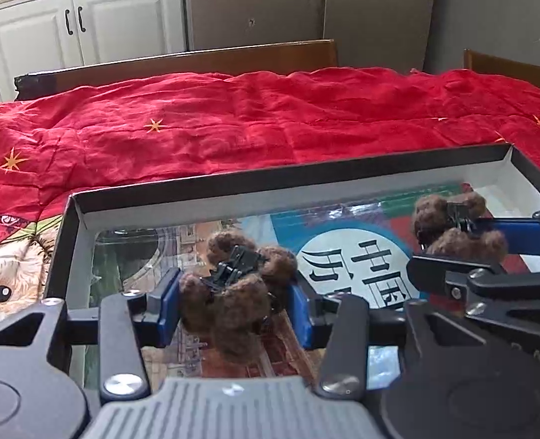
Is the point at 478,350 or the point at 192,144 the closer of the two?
the point at 478,350

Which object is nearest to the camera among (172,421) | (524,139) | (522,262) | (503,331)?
(172,421)

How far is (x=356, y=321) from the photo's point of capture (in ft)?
0.300

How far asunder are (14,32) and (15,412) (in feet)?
5.589

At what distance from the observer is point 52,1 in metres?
1.116

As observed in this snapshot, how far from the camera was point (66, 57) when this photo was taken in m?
1.295

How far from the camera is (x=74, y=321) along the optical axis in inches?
3.57

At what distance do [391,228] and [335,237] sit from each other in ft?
0.124

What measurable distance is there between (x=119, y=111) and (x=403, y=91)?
30.2cm

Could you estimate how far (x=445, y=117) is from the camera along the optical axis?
359 millimetres

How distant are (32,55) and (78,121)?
1378mm

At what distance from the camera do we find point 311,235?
0.217 m

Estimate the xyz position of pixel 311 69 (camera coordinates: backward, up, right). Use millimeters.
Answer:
(-474, 202, 59)

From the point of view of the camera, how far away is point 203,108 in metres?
0.329

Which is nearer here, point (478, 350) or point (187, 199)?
point (478, 350)

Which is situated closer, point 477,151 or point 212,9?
point 477,151

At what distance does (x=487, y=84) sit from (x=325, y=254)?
400mm

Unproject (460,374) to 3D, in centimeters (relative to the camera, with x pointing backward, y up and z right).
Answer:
(-6.3, -3.1, 3.8)

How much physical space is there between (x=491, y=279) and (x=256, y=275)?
0.091 meters

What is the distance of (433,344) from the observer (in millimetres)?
75

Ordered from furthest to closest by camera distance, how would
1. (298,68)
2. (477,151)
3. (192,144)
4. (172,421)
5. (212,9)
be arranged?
(212,9)
(298,68)
(192,144)
(477,151)
(172,421)

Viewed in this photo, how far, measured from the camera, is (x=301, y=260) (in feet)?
0.670

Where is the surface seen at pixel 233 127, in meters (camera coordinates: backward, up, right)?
(-0.305, 0.077, -0.030)
